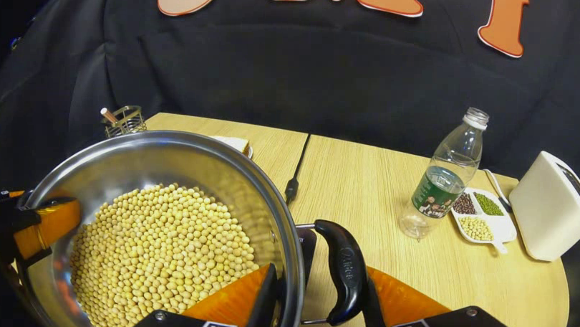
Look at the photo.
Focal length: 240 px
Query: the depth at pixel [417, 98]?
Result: Estimated at 47.6 centimeters.
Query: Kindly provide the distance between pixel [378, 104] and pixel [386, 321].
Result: Just about 53.1 centimeters.
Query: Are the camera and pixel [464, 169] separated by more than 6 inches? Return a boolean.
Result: true
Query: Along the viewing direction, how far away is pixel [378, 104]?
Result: Close to 51.2 centimeters.
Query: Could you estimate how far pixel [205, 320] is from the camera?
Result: Depth: 6.8 centimeters.
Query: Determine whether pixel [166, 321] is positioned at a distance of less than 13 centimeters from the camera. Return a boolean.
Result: true
